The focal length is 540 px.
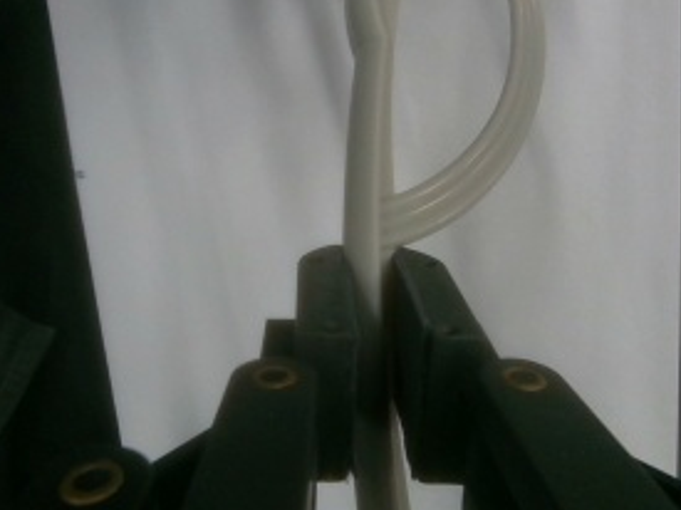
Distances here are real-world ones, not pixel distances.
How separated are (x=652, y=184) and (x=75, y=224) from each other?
0.231m

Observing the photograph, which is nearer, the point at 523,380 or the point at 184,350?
the point at 523,380

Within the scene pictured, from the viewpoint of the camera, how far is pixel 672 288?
0.226 meters

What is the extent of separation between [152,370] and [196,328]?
21 millimetres

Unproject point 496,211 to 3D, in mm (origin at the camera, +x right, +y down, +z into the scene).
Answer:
(62, -17, 218)

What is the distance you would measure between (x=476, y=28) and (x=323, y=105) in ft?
0.251

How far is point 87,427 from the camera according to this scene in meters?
0.236

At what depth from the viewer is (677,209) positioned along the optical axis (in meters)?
0.232

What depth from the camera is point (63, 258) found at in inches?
9.78

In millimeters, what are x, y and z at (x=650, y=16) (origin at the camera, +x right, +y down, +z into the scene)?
(138, -107, 246)

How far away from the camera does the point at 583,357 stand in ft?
0.703

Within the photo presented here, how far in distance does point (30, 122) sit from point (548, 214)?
0.245m

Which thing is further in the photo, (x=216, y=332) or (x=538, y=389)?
(x=216, y=332)

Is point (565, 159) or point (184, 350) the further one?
point (565, 159)

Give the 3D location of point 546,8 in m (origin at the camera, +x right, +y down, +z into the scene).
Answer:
(0.089, -0.108, 0.238)

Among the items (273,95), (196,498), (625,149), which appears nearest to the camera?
(196,498)

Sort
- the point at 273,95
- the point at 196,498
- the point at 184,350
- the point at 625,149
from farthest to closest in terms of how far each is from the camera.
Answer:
1. the point at 625,149
2. the point at 273,95
3. the point at 184,350
4. the point at 196,498

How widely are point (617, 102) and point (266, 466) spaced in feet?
0.788

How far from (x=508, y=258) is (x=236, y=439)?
0.181 meters

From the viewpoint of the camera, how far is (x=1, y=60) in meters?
0.262

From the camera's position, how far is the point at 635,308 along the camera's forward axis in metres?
0.221

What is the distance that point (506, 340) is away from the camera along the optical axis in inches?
8.27

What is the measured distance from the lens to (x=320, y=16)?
0.216 metres
